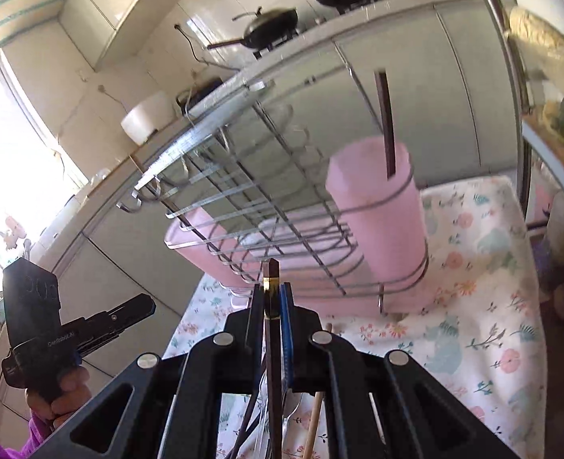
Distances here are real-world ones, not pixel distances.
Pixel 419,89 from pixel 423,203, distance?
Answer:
64.4 centimeters
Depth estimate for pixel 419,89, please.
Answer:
65.9 centimeters
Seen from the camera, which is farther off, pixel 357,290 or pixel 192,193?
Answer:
pixel 192,193
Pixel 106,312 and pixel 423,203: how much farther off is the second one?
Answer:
12.4 centimeters
